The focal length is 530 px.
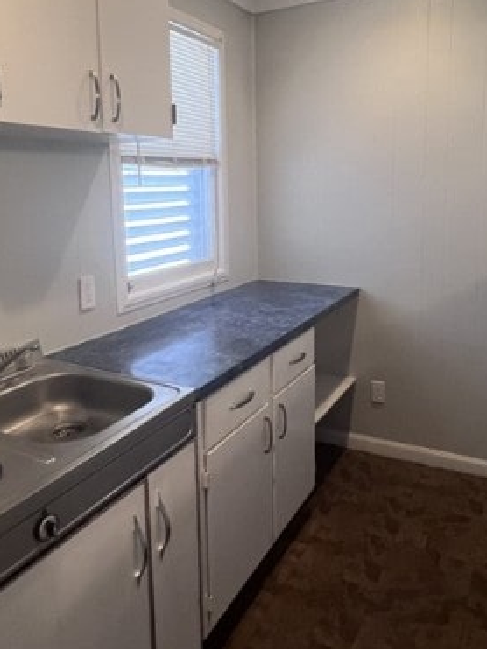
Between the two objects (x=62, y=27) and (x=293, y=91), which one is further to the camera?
(x=293, y=91)

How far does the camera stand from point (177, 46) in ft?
7.40

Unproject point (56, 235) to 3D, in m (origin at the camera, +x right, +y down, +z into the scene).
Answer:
(-0.64, -0.32, 1.79)

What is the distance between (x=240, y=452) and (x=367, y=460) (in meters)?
1.34

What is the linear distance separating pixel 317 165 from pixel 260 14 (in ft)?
2.93

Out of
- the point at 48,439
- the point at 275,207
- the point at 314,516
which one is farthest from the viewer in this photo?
the point at 275,207

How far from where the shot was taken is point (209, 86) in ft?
8.22

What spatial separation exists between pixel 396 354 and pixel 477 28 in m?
1.62

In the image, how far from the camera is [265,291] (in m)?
2.82

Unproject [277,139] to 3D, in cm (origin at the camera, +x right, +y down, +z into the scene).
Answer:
(19, -106, 285)

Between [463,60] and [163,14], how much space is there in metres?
1.46

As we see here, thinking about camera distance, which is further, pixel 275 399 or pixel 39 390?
pixel 275 399

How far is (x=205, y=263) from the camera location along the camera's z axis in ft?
8.78

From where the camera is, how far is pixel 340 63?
2.58 m

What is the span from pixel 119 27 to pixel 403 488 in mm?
2355

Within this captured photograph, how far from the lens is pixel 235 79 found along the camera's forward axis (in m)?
2.67

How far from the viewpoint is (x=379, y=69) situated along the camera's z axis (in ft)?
8.19

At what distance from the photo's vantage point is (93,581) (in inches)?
48.7

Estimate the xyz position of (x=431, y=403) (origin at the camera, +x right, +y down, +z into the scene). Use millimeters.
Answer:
(971, 375, 2797)

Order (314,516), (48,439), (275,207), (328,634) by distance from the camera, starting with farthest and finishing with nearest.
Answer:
(275,207) > (314,516) > (328,634) > (48,439)

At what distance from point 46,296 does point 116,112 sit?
26.3 inches

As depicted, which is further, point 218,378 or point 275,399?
point 275,399

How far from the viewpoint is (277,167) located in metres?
2.90
